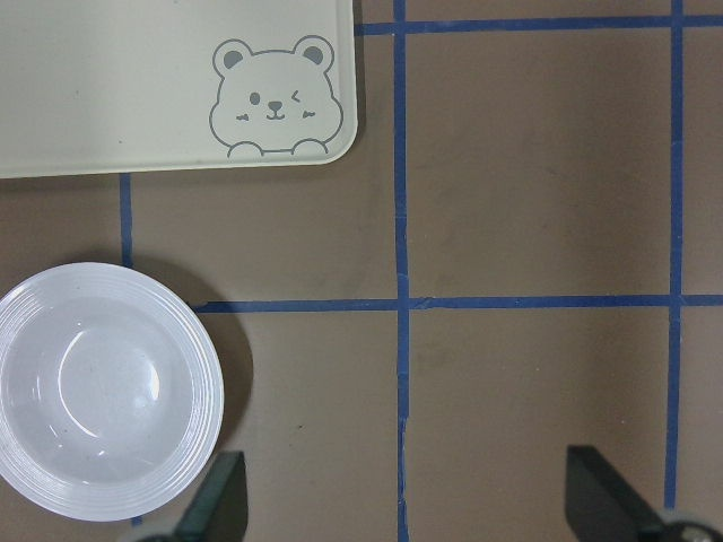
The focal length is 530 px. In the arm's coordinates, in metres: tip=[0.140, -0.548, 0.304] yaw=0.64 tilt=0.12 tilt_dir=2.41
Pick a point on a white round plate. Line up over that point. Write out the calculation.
White round plate: at (111, 384)
Where the gripper would land: (388, 339)
Error right in the picture ≈ -0.248 m
Error up in the picture ≈ -0.035 m
Picture right, in the arm's axes = (cos(yaw), sin(yaw)) = (cos(0.64), sin(0.64)) = (0.802, 0.597)
Picture up, in the arm's axes = (-sin(yaw), cos(yaw)) = (-0.597, 0.802)
Move = error right × picture right + error up × picture up = -0.248 × (0.802, 0.597) + (-0.035) × (-0.597, 0.802) = (-0.178, -0.176) m
Goal = tip + move = (0.140, -0.548) + (-0.178, -0.176) = (-0.038, -0.724) m
Length of the move = √((-0.178)² + (-0.176)²) = 0.250 m
Lined up to begin with (within 0.02 m)? 0.250 ≥ 0.02, so no
